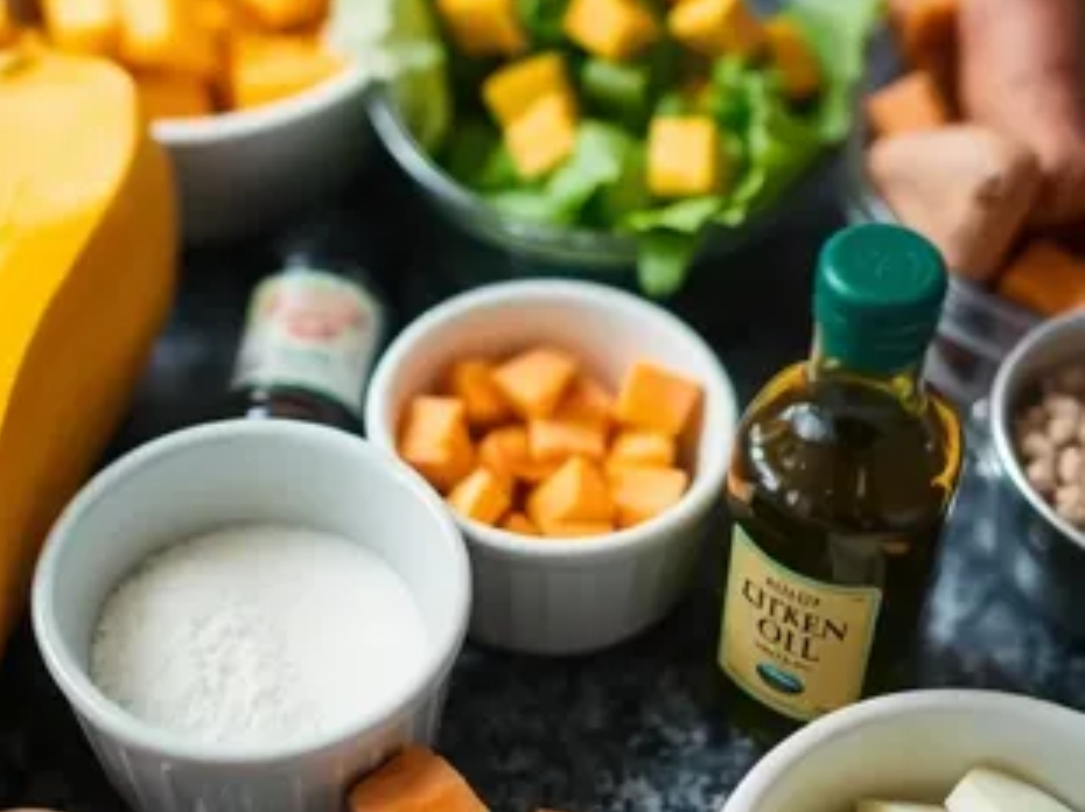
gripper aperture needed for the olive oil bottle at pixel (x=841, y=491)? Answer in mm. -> 52 mm.
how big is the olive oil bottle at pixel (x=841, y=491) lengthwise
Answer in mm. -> 122 mm.
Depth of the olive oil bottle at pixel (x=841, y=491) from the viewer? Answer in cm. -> 79.0 cm.
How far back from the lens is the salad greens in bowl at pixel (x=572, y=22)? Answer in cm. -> 94.5 cm.
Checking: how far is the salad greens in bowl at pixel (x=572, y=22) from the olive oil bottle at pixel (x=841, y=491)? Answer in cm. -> 21.2 cm.
